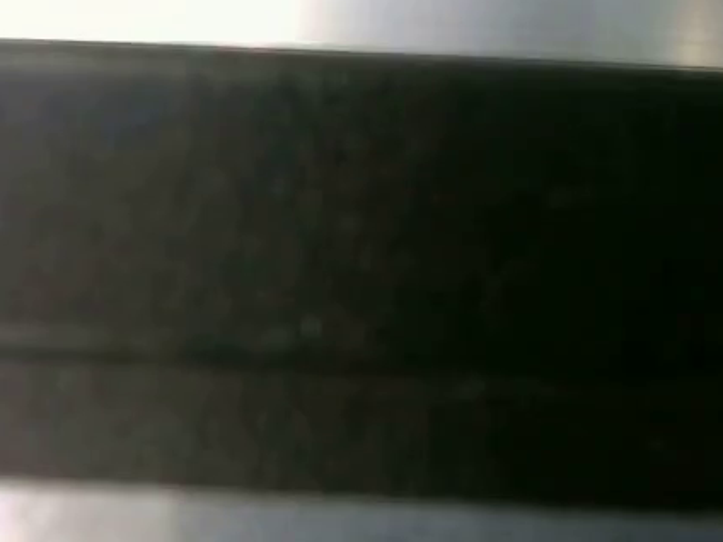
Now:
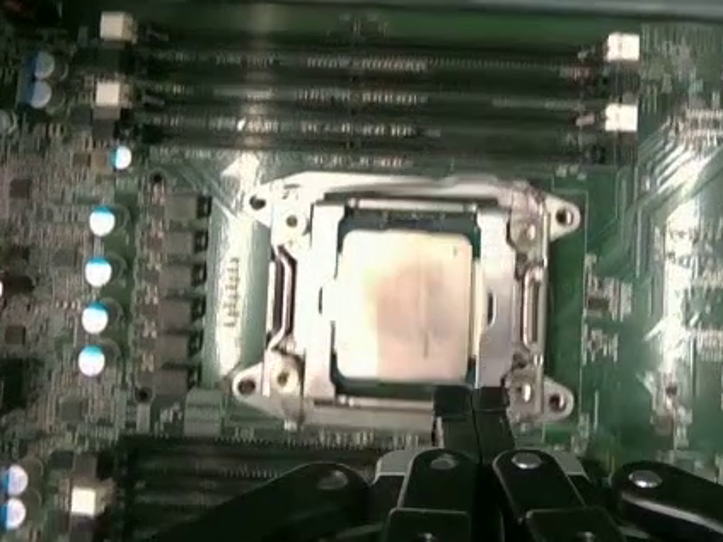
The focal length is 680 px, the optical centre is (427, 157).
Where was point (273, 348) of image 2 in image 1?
out of view
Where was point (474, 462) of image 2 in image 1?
on the gripper
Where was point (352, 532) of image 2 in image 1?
on the gripper
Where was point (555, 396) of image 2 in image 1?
out of view
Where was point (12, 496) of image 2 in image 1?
out of view
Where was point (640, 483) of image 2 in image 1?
on the gripper
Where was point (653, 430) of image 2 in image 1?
out of view
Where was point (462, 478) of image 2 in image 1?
on the gripper
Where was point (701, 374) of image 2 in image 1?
out of view
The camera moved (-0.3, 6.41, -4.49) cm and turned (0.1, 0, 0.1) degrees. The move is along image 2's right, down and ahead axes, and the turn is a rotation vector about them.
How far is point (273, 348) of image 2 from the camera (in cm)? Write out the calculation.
In image 1: out of view, so can't triangulate
Estimated depth ≈ 20.1 cm
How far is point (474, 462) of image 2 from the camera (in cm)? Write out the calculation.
In image 1: it moves with the camera, so can't triangulate
Estimated depth ≈ 11.6 cm
